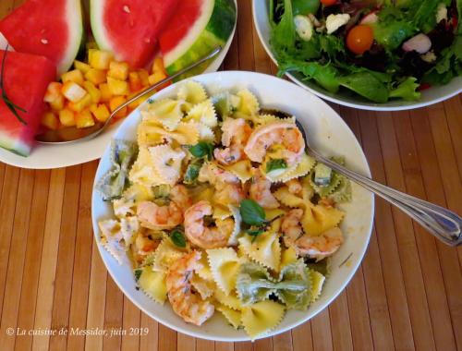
Can you tell how far the white bowl at 322,138 is from the camera? Say it as you would aloud.
Answer: Sixty-three centimetres
How long is the cooked shrimp at 184,291, measured along its longest visible side? Say it as you would aloud.
Answer: Six centimetres
How wide should I open the fingers to get around the white bowl at 322,138? Say it as you would aloud.
Answer: Twenty-five centimetres
With the gripper opened to 5 centimetres, will the cherry tomato at 359,39 fit between the fingers? Reply YES or NO.
Answer: YES
Looking at this photo, what's the depth of the cherry tomato at 359,39? Say it as you would aloud.
Answer: Sixty-four centimetres
Measure how far the cherry tomato at 359,39 and the white bowl at 322,138 are from each other. Say it as you would aloud.
Answer: Ten centimetres
